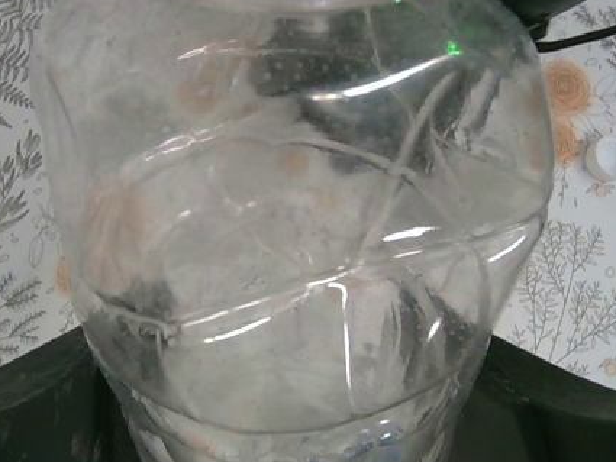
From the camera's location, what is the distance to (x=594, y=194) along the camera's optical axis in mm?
394

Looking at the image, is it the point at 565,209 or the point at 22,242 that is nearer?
the point at 22,242

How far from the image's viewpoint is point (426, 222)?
31.9cm

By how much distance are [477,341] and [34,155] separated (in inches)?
13.46

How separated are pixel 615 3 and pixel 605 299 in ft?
0.714

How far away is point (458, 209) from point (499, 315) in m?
0.091

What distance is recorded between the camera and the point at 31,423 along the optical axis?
70 mm

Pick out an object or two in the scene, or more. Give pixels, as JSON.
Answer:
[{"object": "colourless bottle", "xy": [286, 235]}]

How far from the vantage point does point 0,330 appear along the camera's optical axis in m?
0.343

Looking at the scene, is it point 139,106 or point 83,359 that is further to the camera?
point 139,106

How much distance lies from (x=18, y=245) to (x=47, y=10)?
166mm

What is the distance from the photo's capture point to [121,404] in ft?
0.345

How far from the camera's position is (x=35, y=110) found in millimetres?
368

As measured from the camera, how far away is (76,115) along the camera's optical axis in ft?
1.135

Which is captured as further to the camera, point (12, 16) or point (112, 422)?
point (12, 16)

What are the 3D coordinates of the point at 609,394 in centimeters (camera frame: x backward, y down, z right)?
(-7.7, 2.2, 4.0)

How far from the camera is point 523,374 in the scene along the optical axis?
0.282 feet

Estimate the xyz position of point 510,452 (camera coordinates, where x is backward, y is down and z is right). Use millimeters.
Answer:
(-74, 28, 26)
